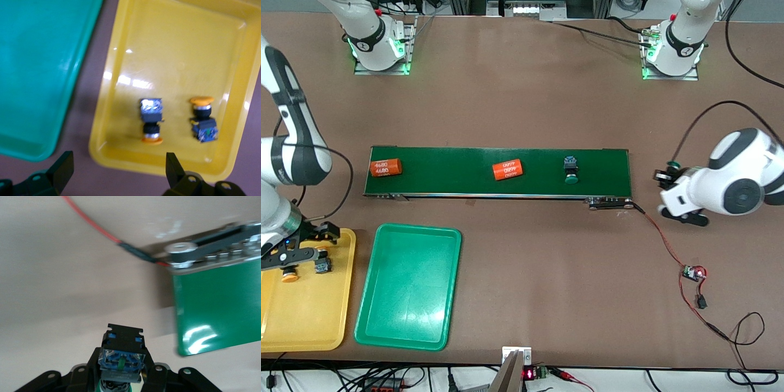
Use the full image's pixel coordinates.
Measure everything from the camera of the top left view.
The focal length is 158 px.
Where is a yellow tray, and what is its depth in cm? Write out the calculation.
Location: (241, 65)
Endpoints: (105, 69), (251, 100)
Span in the image = √((251 - 105)² + (100 - 69)²) = 149 px
Physical span ≈ 26.5 cm
Distance = focal length × physical span / span in the image = 158 × 26.5 / 149 = 28.1 cm
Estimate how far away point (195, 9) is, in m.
0.288
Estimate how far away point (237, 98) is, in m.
0.293
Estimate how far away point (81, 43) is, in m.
0.250
